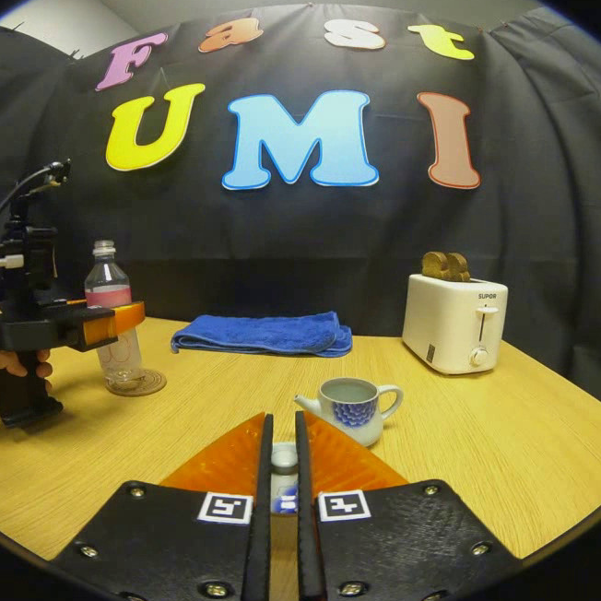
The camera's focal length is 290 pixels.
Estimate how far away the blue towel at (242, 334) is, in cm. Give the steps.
Physical size ≈ 34.5 cm
Edge pixels: (174, 334), (350, 334)
Apparent size = 350 − 174 = 176 px
Depth = focal length × physical size / apparent size = 290 × 34.5 / 176 = 56.8 cm
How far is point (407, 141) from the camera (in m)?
0.560
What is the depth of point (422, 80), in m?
0.528
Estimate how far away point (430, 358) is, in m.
0.438
